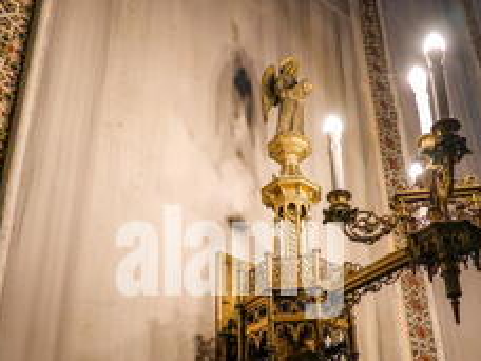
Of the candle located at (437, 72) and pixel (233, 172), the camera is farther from pixel (233, 172).
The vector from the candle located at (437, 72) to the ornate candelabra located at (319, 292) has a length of 0.50 m.
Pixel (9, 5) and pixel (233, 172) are 0.66 m apart.
